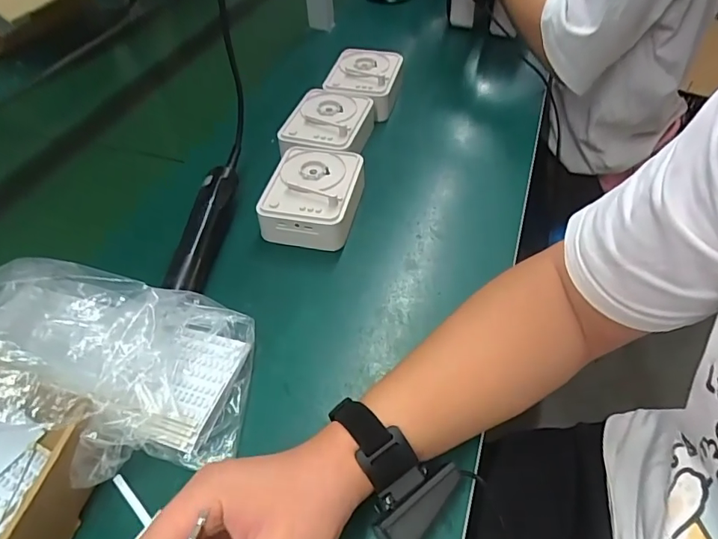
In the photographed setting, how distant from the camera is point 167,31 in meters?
1.108

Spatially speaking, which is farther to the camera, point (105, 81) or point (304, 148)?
point (105, 81)

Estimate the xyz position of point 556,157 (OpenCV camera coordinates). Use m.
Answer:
(0.334, -0.189, 0.820)

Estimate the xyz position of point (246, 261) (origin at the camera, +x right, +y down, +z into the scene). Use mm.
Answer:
(-122, -9, 527)

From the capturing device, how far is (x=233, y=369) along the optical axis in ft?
1.403

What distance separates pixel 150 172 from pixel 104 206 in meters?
0.079

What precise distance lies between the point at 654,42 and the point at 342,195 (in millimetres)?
484

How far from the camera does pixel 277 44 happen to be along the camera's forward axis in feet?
3.415

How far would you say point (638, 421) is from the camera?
46.4 centimetres

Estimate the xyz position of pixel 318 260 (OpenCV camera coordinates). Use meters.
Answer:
(-0.044, -0.010, 0.535)

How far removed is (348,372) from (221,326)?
0.121 metres

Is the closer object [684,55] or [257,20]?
[684,55]

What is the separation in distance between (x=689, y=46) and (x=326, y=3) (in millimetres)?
645

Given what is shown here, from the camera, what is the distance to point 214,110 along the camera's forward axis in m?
1.100

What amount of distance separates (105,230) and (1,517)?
1.315 feet

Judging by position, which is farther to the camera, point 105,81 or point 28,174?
point 105,81

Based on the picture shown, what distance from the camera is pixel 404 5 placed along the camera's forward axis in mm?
965

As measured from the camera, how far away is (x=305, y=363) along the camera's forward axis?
17.69 inches

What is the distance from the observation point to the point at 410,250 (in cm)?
53.5

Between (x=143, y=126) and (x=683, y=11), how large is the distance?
105.3 cm

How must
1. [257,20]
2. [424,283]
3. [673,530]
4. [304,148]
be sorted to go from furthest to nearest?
[257,20] → [304,148] → [424,283] → [673,530]

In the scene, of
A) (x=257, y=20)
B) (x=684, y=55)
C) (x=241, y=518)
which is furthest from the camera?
(x=257, y=20)

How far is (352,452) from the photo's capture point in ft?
1.053
